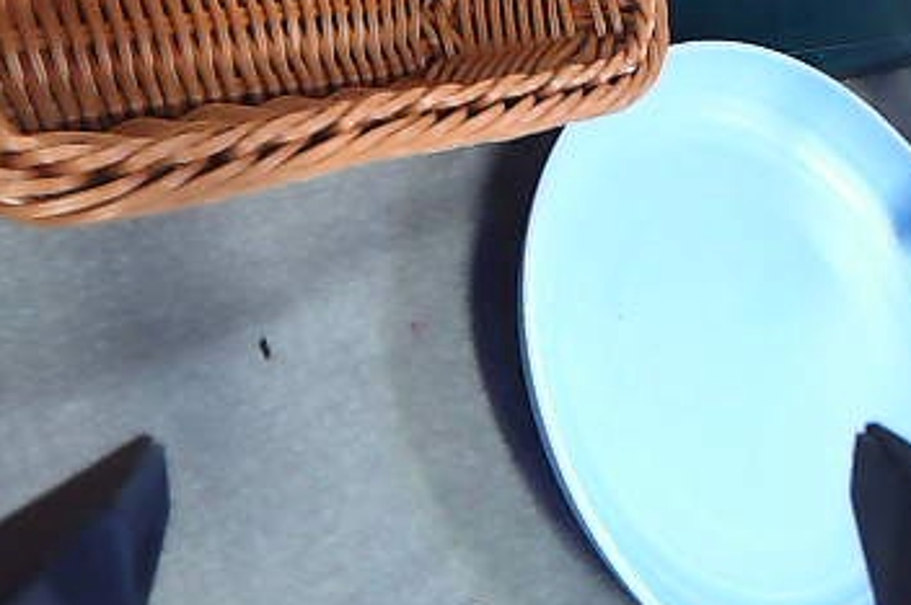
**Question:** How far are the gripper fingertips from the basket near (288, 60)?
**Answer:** approximately 209 millimetres

